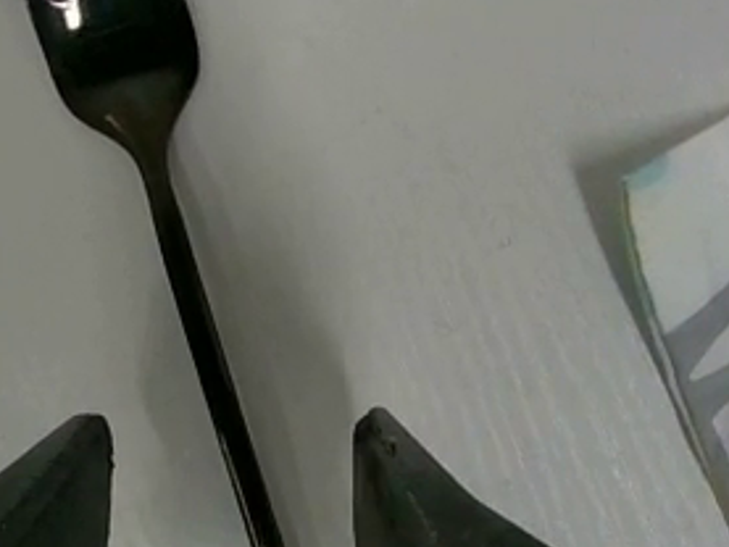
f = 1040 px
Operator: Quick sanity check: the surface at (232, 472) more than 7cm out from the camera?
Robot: Yes.
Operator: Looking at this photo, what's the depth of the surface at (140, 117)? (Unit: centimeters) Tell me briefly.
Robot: 15.5cm.
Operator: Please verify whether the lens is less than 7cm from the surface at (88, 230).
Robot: No.
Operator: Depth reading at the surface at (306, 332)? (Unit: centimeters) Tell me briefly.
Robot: Around 15.8cm.
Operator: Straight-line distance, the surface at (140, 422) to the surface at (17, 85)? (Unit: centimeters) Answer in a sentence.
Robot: I get 5.6cm.
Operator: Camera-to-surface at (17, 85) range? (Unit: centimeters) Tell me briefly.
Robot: Roughly 15.7cm.
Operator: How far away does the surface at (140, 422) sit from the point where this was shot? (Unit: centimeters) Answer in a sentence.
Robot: Its depth is about 16.1cm.
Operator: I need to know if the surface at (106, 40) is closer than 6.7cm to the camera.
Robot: No.
